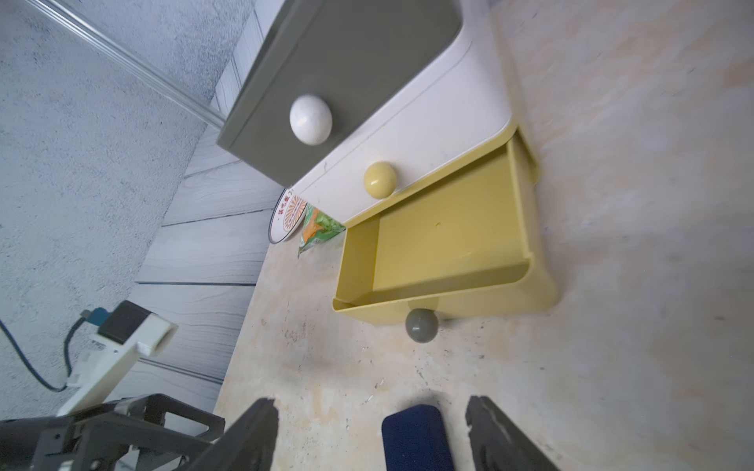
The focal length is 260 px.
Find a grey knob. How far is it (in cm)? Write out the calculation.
Location: (422, 322)
Opposite edges: (405, 325), (438, 325)
Size in pixels = 438 - 405 = 33 px
True size ≈ 2.7 cm
Distance = focal length · true size / size in pixels = 260 · 2.7 / 33 = 21.3 cm
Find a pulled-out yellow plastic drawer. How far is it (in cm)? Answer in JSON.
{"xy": [446, 254], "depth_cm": 27.3}
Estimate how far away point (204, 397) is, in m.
0.613
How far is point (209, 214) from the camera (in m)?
0.692
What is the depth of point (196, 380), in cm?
60.8
